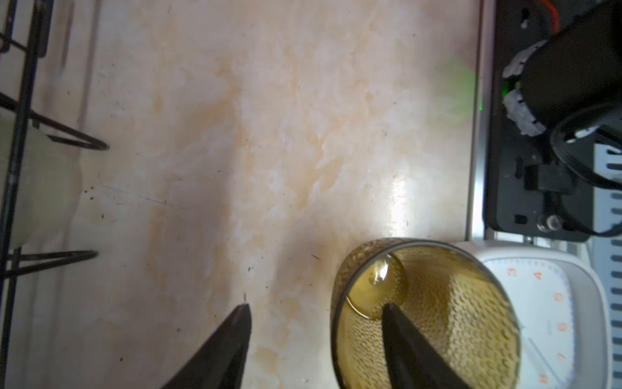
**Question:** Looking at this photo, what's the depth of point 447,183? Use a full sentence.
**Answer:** Relative to the camera, point 447,183 sits at a depth of 168 millimetres.

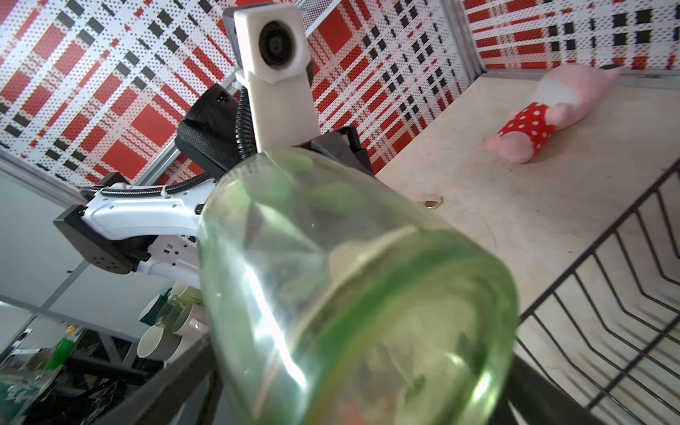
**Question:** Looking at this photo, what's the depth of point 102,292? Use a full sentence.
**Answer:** Relative to the camera, point 102,292 sits at a depth of 749 millimetres.

